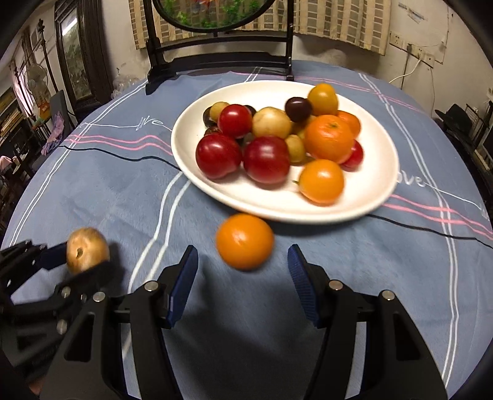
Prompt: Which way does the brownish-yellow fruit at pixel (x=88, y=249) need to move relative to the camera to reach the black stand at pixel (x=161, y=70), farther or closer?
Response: Farther.

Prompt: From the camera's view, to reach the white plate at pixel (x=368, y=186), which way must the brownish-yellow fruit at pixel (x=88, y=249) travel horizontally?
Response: Right.

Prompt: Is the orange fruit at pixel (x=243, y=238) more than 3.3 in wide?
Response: No.

